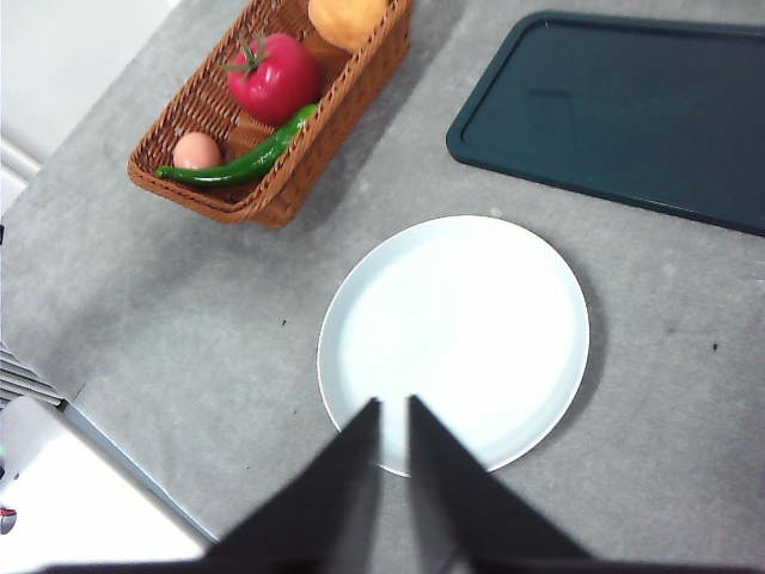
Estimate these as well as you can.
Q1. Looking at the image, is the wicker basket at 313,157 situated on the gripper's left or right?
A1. left

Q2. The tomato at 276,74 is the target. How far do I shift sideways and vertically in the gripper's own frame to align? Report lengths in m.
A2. 0.104 m to the left, then 0.073 m up

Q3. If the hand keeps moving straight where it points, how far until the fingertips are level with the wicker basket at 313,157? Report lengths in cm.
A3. 37.8 cm

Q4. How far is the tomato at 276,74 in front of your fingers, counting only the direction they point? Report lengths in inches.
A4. 16.6 in

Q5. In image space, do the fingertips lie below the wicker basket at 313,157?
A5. yes

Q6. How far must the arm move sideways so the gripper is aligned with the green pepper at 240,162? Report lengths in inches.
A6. 5.5 in to the left

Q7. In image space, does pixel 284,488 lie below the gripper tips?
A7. yes

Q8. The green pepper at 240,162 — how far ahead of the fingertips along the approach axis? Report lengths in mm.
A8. 402 mm

